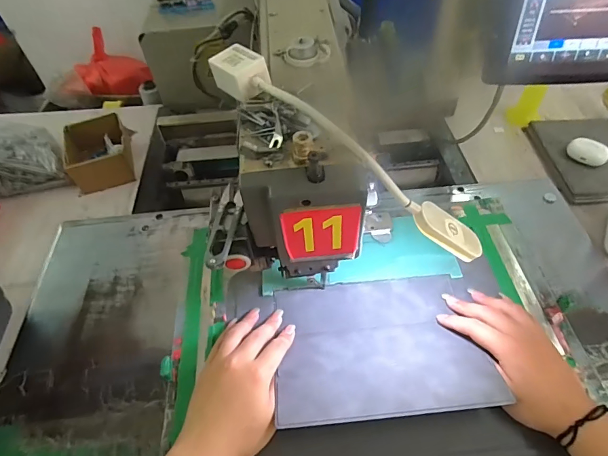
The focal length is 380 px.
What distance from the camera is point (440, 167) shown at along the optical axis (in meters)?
0.666

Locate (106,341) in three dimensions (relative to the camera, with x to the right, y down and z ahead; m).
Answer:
(-0.247, 0.142, 0.477)

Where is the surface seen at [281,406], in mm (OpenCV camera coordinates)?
(-23, 177, 379)

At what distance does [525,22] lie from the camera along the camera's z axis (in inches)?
16.91

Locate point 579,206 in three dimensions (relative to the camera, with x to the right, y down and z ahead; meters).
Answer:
(0.412, -0.032, 0.571)

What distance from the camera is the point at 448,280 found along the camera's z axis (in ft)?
1.636

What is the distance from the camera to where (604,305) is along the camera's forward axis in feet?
1.562

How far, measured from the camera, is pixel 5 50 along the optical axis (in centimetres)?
133.8

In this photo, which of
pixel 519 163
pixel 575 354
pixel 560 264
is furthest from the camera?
pixel 519 163

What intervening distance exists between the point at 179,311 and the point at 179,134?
0.328 meters

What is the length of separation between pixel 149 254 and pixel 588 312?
588mm

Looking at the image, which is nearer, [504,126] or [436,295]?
[436,295]

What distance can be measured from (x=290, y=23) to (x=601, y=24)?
352 mm

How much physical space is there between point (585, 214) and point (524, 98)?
0.810 ft

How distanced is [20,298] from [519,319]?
25.51 inches

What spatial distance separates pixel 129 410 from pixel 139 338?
0.279ft

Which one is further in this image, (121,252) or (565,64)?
(121,252)

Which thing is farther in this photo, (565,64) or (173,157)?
(173,157)

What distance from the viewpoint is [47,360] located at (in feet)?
1.548

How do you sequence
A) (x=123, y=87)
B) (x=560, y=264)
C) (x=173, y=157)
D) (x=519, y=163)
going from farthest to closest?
(x=123, y=87)
(x=173, y=157)
(x=519, y=163)
(x=560, y=264)

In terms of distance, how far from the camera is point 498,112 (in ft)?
2.292

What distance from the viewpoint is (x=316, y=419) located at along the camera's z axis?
36.7 centimetres

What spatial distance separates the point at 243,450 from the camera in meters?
0.362
